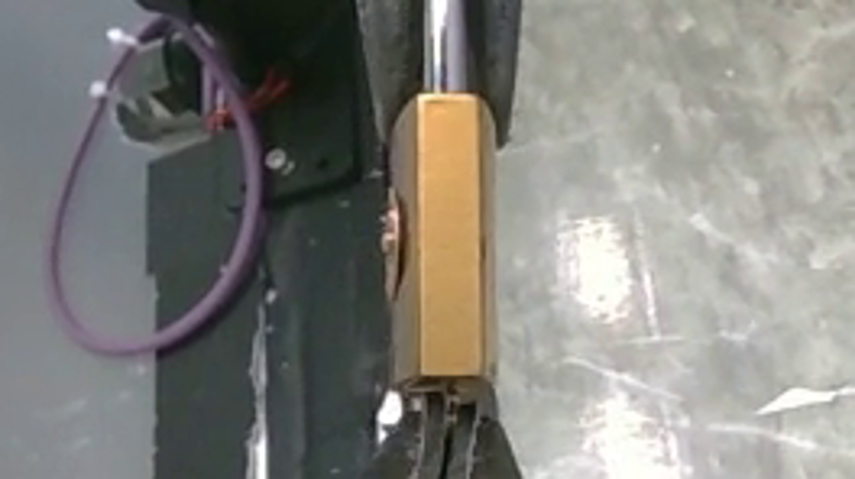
the rectangular brass padlock at (442, 218) span (cm): 3.2
distance from camera to the rectangular brass padlock at (442, 218) (cm): 13.8
